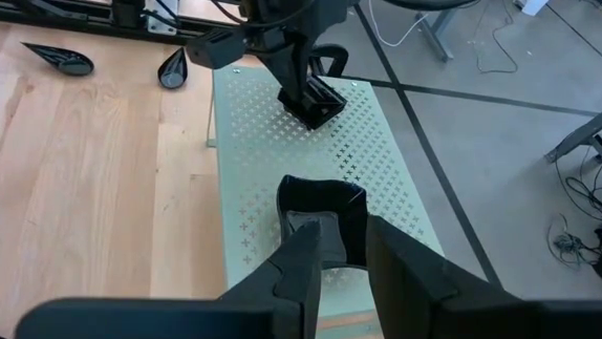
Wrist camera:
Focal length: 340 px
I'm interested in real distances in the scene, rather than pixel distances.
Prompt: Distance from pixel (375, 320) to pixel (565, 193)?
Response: The distance separating pixel (565, 193) and pixel (375, 320) is roughly 2.39 metres.

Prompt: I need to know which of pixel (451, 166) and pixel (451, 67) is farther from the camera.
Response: In this photo, of pixel (451, 166) and pixel (451, 67), the more distant one is pixel (451, 67).

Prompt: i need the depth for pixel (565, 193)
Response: Measured from the camera, pixel (565, 193) is 2.19 metres away.

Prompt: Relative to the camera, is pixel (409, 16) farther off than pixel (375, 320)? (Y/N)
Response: Y

